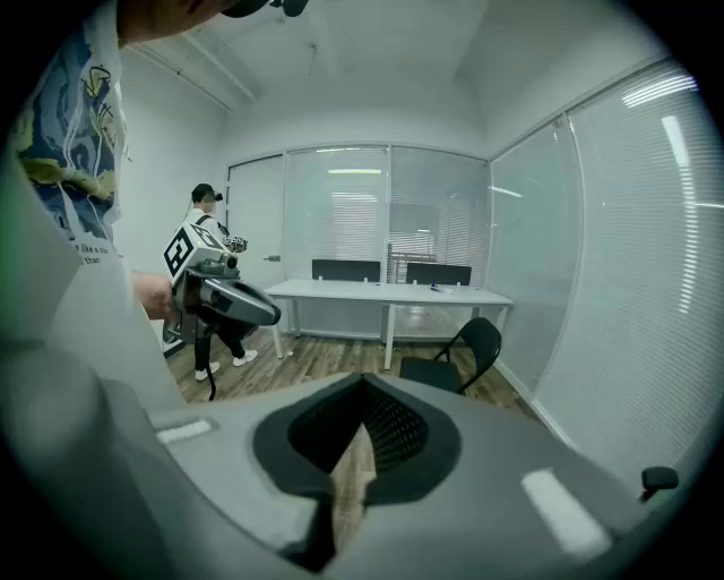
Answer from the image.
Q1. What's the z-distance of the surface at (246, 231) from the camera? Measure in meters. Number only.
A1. 1.946

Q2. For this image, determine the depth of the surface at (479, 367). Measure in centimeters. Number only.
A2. 67.3

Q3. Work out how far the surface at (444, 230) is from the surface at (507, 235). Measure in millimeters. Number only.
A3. 695

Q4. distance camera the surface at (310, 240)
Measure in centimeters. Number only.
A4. 191.7

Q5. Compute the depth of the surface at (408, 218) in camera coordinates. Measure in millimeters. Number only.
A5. 1781

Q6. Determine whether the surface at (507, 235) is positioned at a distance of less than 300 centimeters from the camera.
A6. Yes.

